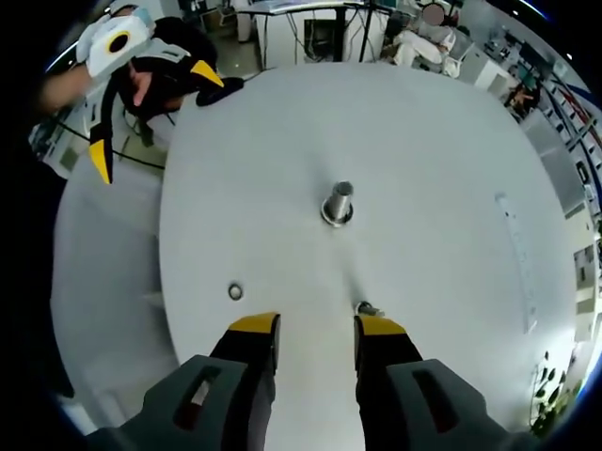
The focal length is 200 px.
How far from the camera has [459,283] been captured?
7.92 inches

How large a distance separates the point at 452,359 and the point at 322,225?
0.837 feet

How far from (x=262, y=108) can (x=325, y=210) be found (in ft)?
0.756

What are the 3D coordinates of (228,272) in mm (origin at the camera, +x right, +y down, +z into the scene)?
(-90, 48, 210)

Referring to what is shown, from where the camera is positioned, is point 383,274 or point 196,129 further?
point 196,129

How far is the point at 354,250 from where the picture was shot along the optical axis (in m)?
0.217

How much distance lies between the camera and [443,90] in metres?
0.356

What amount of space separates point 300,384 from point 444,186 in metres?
0.327

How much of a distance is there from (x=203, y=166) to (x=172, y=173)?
6.1 centimetres

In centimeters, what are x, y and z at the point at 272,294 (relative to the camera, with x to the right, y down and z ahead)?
(-3.8, 6.9, 20.2)

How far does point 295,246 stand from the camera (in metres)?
0.219

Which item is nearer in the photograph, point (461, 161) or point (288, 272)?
point (288, 272)

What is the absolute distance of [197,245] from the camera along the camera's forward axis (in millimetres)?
220

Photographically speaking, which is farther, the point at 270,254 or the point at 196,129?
the point at 196,129

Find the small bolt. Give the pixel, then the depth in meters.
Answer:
(362,308), 0.186 meters

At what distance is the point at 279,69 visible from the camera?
1.156 feet

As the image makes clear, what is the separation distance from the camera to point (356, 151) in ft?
0.862

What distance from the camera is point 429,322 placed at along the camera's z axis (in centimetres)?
18.8
